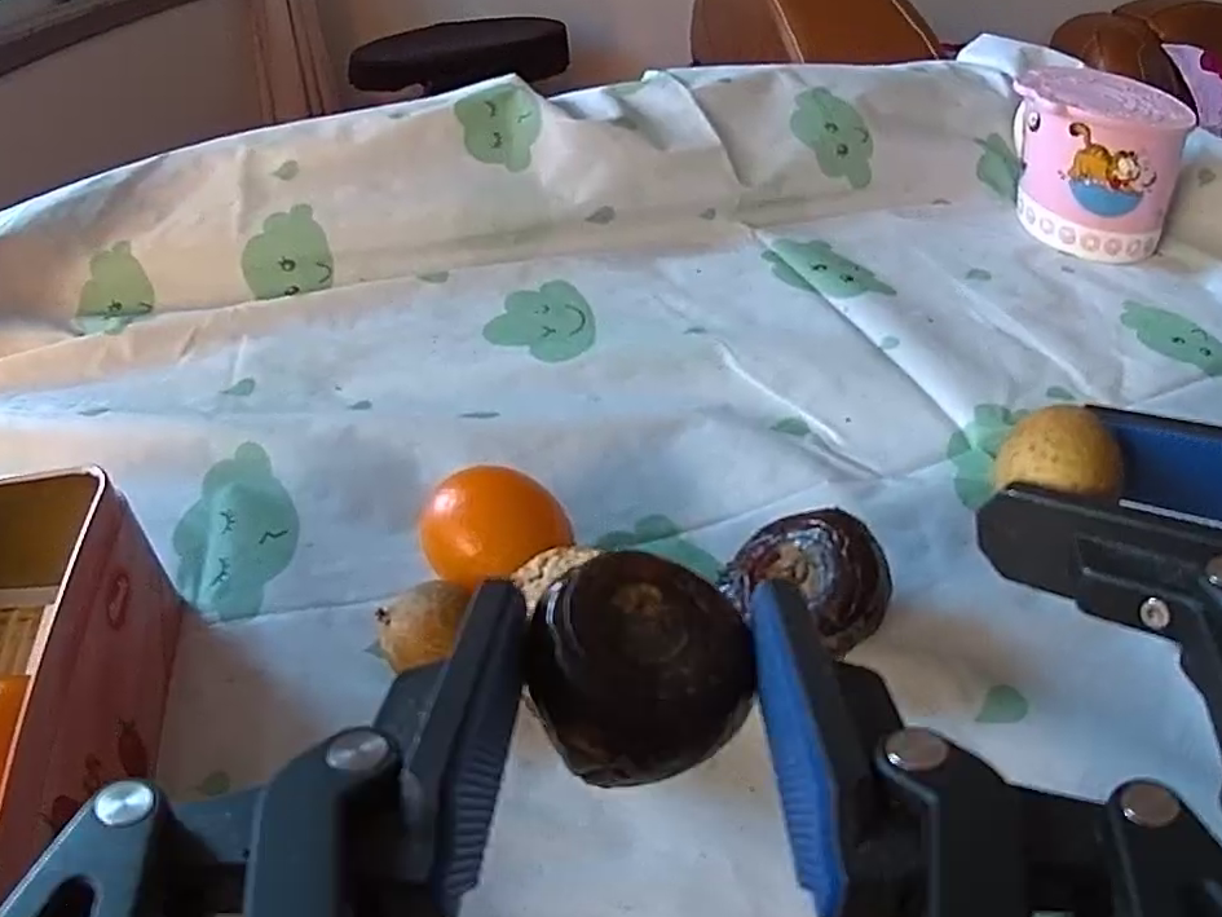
Is the dark fruit at (x=634, y=657)'s width under 2 centimeters?
no
Estimate the camera's range to the dark fruit at (x=634, y=657). I need it in cm. A rough figure will do.
11
